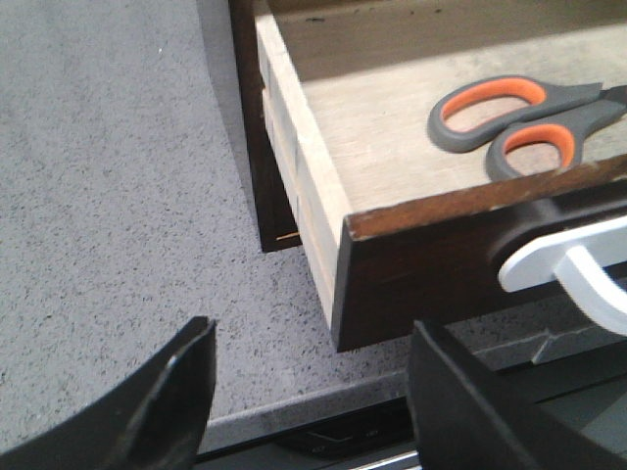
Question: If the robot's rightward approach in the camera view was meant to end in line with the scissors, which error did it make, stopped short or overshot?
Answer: stopped short

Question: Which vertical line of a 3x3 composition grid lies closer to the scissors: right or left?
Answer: right

